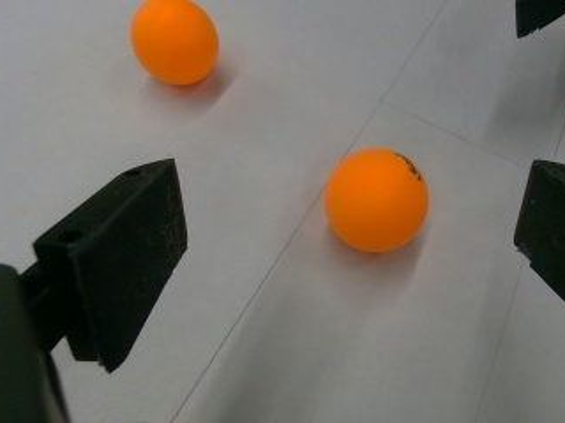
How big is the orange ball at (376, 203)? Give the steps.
Physical span ≈ 3.8 cm
Edge pixels: (376, 148), (376, 251)
Apparent span = 251 - 148 = 103 px
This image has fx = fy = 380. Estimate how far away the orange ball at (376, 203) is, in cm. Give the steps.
Distance from the camera = focal length * physical span / apparent span = 380 * 3.8 / 103 = 14.0 cm
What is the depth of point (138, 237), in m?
0.077
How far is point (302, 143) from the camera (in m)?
0.188
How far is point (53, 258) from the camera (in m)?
0.062
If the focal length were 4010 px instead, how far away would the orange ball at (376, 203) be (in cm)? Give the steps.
Distance from the camera = focal length * physical span / apparent span = 4010 * 3.8 / 103 = 147.9 cm
